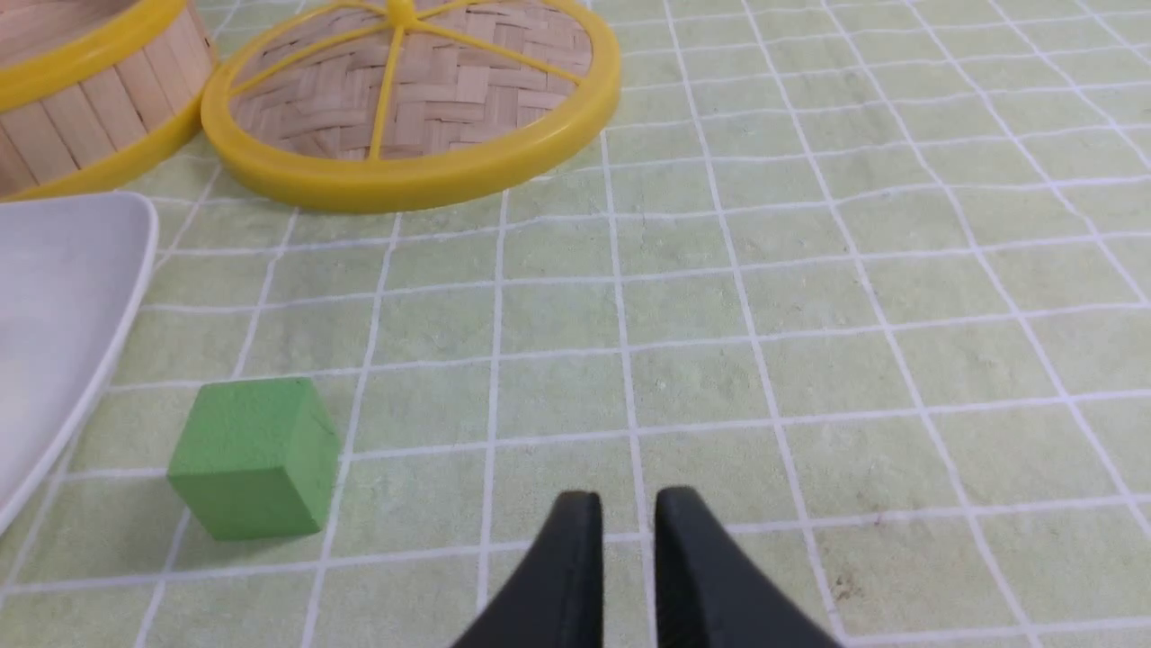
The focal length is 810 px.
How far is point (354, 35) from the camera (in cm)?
43.1
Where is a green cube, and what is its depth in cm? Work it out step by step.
Position in the image: (257, 448)
Edge pixels: (169, 466), (338, 452)
Apparent size = sqrt((338 - 169)^2 + (466 - 452)^2) = 170 px
Physical size: about 5.1 cm
Distance from the camera = focal length * physical size / apparent size = 810 * 5.1 / 170 = 24.3 cm
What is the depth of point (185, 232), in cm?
37.4
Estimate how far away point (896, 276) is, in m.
0.324
